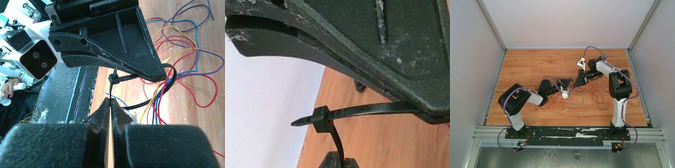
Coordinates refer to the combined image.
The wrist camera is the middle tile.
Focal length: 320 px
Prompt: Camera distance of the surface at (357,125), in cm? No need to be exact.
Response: 44 centimeters

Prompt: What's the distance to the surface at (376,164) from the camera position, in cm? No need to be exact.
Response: 36 centimeters

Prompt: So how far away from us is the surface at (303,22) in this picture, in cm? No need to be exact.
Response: 13 centimeters

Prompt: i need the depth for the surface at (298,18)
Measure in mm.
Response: 131 millimeters

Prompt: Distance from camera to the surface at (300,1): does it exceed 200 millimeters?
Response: no

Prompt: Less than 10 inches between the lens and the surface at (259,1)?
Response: yes

